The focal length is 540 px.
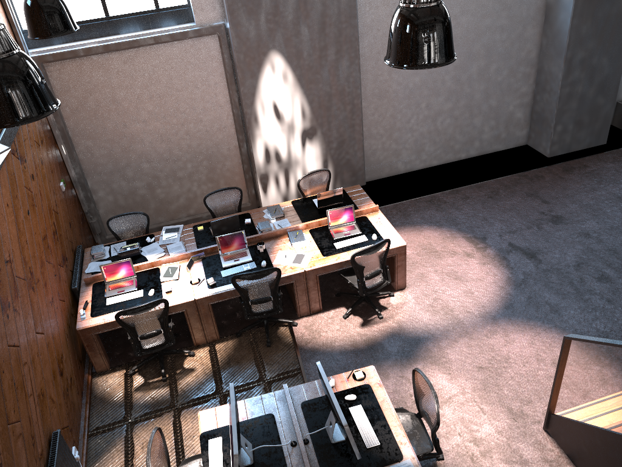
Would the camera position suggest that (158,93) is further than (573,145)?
No

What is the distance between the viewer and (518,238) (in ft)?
26.2

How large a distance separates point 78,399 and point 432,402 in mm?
3893

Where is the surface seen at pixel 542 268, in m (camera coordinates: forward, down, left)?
(7.39, 0.48, -3.17)

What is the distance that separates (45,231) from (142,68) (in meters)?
2.86

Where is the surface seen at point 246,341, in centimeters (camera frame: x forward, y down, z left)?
(678, 136, 81)

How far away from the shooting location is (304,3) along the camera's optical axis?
7.65 meters

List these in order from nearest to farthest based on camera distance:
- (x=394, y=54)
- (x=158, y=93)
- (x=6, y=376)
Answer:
1. (x=394, y=54)
2. (x=6, y=376)
3. (x=158, y=93)

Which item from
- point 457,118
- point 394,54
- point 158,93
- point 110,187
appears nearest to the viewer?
point 394,54

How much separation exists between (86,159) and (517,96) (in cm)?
752

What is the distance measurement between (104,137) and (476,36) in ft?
20.5

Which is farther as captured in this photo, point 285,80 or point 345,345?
point 285,80

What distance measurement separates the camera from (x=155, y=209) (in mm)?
9000

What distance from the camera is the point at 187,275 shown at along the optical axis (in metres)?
6.81

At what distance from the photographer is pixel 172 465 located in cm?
544

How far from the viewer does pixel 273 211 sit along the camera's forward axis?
25.6 ft

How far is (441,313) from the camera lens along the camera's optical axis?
6858 mm

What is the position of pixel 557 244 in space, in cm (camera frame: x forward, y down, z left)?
(778, 16, -356)

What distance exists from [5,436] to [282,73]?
5928 mm

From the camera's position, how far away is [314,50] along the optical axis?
804 cm

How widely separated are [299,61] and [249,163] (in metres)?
1.89

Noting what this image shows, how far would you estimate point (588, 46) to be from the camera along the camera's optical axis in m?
8.99

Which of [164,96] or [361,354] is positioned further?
[164,96]
